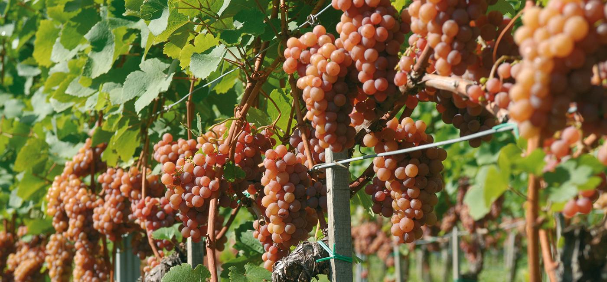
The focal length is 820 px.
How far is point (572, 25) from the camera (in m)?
0.920
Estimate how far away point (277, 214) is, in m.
1.318
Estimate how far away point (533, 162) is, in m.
0.969
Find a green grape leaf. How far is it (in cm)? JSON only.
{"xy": [99, 50], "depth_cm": 187.4}
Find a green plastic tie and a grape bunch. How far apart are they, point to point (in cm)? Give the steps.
Green plastic tie: at (333, 254), depth ≈ 129.1 cm
Grape bunch: at (323, 86), depth ≈ 119.2 cm
Offset in the image plane ≈ 25.8 cm
Depth offset = 129.1 - 119.2 = 9.9 cm
Total distance = sqrt(offset in the image plane^2 + depth offset^2) = sqrt(25.8^2 + 9.9^2) = 27.6 cm
